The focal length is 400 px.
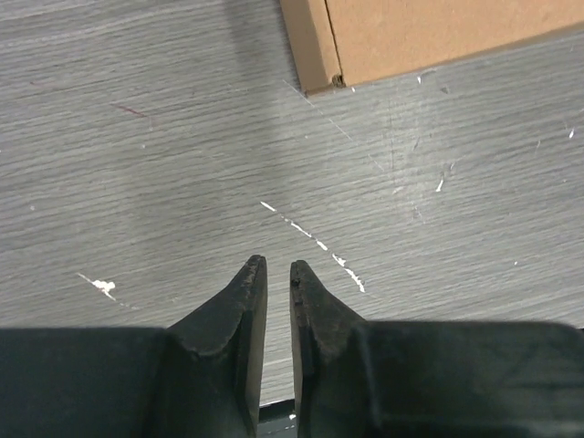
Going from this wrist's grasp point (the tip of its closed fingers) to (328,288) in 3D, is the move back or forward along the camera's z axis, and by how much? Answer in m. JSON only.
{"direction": "forward", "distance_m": 0.077}

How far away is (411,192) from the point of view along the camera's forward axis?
0.713 feet

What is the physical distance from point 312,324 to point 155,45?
15.7 centimetres

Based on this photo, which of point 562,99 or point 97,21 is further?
point 562,99

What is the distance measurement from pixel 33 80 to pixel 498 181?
0.799 ft

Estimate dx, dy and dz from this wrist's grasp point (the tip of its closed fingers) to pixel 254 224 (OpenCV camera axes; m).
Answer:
(-0.014, -0.016, 0.061)

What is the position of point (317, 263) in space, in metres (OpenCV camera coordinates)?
(0.014, 0.025, 0.221)

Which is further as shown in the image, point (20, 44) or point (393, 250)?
point (393, 250)

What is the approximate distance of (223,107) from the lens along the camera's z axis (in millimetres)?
193

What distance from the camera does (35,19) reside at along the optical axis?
172 mm

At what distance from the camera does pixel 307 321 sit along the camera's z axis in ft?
0.287

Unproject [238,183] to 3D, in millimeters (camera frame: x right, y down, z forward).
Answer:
(-28, -18, 204)

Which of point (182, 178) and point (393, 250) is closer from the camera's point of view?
point (182, 178)

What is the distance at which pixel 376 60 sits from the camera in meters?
0.136

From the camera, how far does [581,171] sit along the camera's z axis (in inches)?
8.98

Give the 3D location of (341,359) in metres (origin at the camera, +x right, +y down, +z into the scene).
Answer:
(0.005, 0.015, 0.043)

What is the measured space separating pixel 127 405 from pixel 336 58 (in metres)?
0.128

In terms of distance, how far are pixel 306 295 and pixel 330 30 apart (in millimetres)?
89

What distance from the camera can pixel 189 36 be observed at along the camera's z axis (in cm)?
18.3

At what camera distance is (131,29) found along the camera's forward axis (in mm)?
179

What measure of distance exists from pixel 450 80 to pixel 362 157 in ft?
0.194

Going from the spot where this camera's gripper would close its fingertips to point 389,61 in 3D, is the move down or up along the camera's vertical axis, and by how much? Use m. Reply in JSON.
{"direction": "up", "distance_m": 0.073}

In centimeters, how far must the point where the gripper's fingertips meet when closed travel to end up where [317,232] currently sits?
7.1

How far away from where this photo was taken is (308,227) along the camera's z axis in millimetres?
215

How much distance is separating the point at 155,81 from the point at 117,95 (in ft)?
0.063
